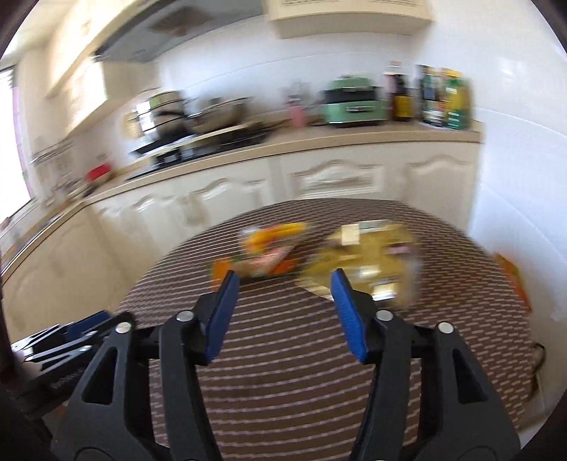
Between the spot at pixel 261,171 and the spot at pixel 252,140, which is nearer the lens? Reply in plain English. In this photo, of the spot at pixel 252,140 and the spot at pixel 261,171, the one closer to the camera is the spot at pixel 261,171.
Distance, the spot at pixel 196,237 to the spot at pixel 279,186? Reply in plain English. The 3D distance between the spot at pixel 196,237 and the spot at pixel 279,186 comes to 0.401m.
farther from camera: the spot at pixel 279,186 than the spot at pixel 414,240? Reply YES or NO. YES
Depth of the spot at pixel 323,345 from the viewer? Reply in plain English. The distance between the lens and the spot at pixel 323,345 is 0.179m.
